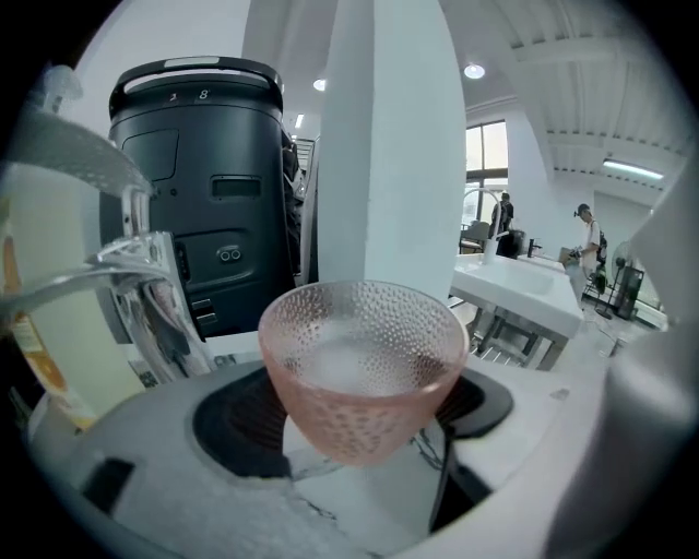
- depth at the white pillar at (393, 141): 0.160 meters
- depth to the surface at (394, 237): 0.204 meters
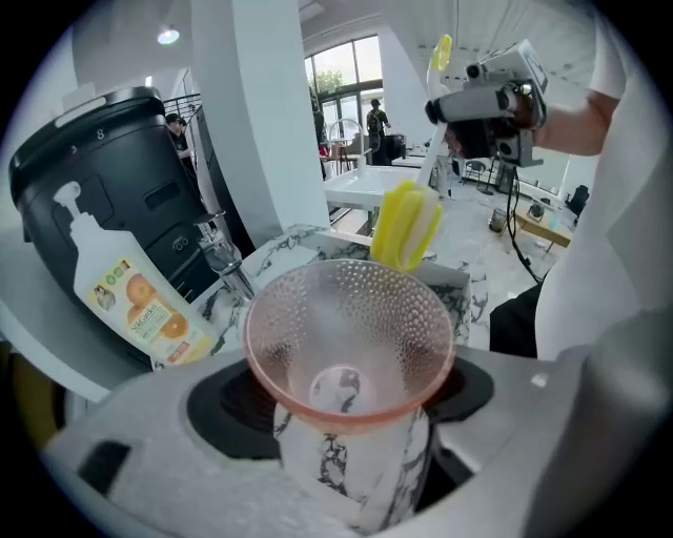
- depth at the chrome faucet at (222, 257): 0.158 meters
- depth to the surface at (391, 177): 0.871 meters
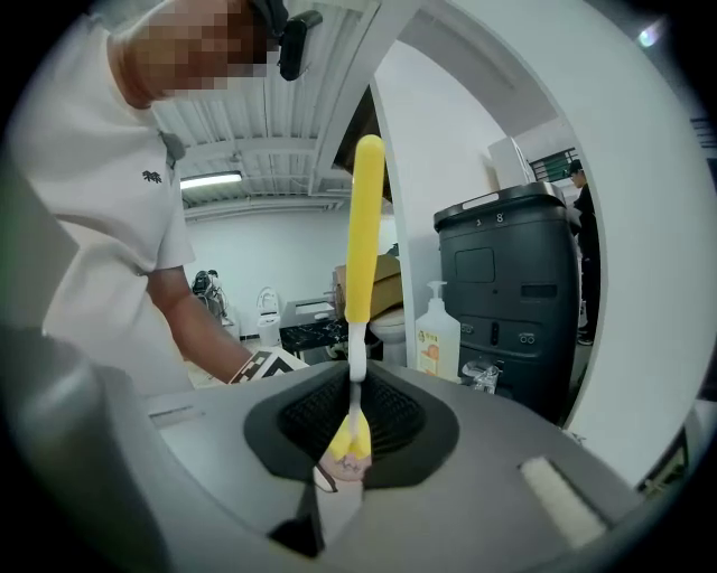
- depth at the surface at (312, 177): 2.323 meters
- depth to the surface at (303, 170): 2.465 meters
